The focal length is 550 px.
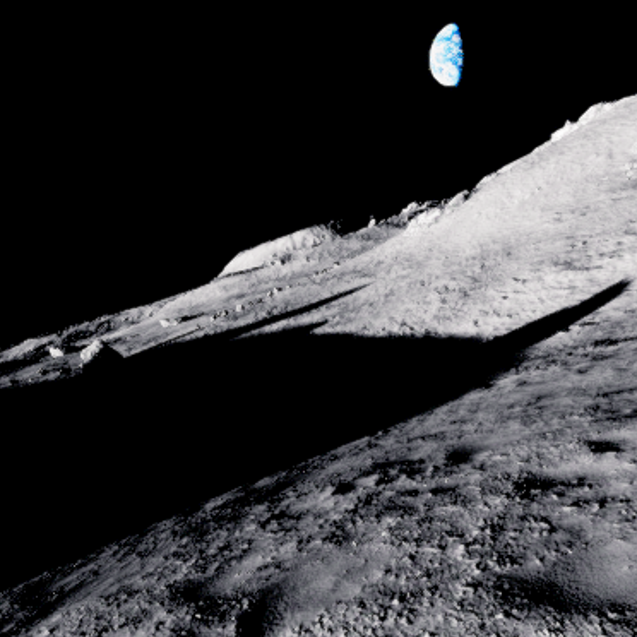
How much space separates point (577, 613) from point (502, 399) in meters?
10.3

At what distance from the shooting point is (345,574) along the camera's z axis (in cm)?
486

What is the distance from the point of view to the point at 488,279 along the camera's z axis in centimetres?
4582

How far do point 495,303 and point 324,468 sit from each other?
102 ft

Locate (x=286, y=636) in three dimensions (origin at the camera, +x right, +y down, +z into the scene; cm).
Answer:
(-26, 253, 411)

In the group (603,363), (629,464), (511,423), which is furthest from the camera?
(603,363)

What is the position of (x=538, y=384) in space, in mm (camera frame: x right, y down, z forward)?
(5687, 1705, 13383)

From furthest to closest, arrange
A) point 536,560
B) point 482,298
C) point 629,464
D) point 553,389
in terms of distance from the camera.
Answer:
point 482,298 > point 553,389 > point 629,464 > point 536,560

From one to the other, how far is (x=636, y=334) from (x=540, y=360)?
432cm

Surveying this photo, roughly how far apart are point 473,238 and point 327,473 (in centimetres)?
6369

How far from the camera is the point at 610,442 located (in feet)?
18.8

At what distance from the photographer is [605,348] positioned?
52.1 ft

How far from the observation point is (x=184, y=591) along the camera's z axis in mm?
6043

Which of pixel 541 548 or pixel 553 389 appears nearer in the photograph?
pixel 541 548

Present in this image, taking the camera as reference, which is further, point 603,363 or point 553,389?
point 603,363

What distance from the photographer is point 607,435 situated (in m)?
6.01

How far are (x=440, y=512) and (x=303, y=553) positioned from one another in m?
1.59

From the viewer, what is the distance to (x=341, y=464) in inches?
432

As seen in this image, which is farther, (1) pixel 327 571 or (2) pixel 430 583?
(1) pixel 327 571

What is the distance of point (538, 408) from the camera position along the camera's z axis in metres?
9.63

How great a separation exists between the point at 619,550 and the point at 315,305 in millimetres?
72995

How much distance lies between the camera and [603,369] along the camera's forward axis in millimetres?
11566

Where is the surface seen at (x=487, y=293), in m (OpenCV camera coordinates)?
(13.40, -1.84, 42.47)
